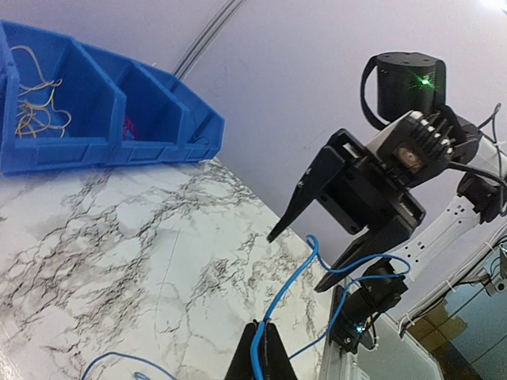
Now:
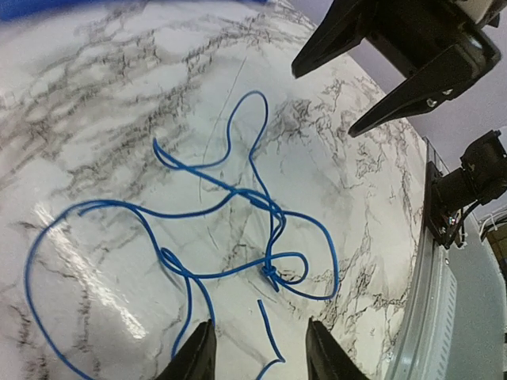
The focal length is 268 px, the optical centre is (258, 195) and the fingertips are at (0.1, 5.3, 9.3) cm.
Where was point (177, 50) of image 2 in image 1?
[132, 225]
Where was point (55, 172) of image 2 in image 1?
[66, 316]
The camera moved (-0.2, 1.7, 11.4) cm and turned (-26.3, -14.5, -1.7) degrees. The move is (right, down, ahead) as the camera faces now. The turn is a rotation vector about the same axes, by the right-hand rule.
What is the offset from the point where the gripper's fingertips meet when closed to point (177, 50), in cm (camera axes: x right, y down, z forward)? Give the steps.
Same point in image 1: (132, 225)
Lens distortion: too large to triangulate
Depth ≈ 21.1 cm
Right of the camera ≈ -7.4 cm
Down from the camera ≈ -13.2 cm
Offset = (right, down, depth) - fingertips = (-7.4, -13.2, 21.1) - (0.1, 5.3, 9.3) = (-7.5, -18.5, 11.8) cm
Between the fingers? no
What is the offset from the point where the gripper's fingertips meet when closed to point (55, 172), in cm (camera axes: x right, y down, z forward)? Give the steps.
Same point in image 1: (66, 316)
Lens distortion: too large to triangulate
Depth ≈ 11.7 cm
Right of the camera ≈ -11.1 cm
Down from the camera ≈ -1.3 cm
Offset = (right, down, depth) - fingertips = (-11.1, -1.3, 11.7) - (0.1, 5.3, 9.3) = (-11.2, -6.6, 2.4) cm
Between the fingers? no
